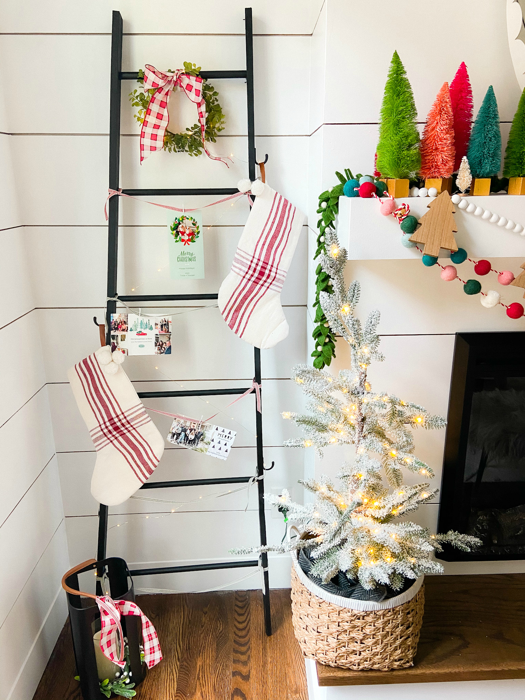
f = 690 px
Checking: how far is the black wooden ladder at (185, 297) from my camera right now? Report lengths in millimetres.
2088 mm
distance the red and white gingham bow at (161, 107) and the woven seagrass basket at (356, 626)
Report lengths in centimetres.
150.2 cm
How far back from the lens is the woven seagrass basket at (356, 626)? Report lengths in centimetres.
179.9 cm
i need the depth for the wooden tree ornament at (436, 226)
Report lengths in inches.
66.9 in
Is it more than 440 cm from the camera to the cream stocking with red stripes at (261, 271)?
no
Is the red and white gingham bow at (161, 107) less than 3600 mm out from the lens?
yes
